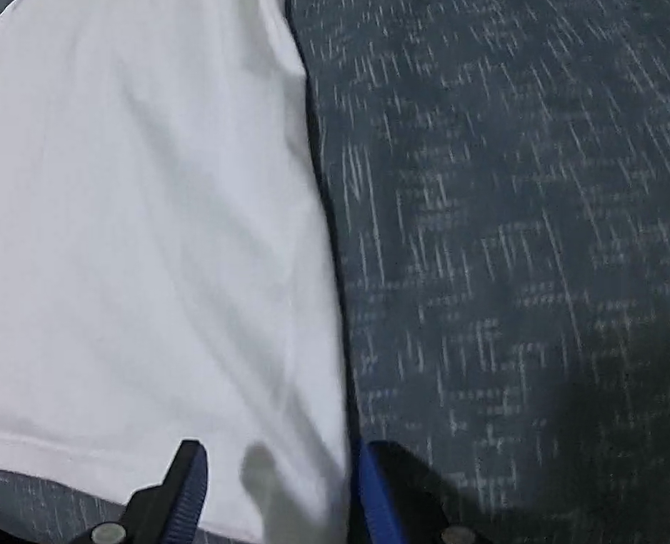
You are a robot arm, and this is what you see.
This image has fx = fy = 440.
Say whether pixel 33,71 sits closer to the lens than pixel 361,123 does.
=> No.
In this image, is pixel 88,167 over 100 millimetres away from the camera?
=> Yes.
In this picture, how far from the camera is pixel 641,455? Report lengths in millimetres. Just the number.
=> 92
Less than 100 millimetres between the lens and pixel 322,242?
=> No.
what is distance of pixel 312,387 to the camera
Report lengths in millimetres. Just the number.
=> 134
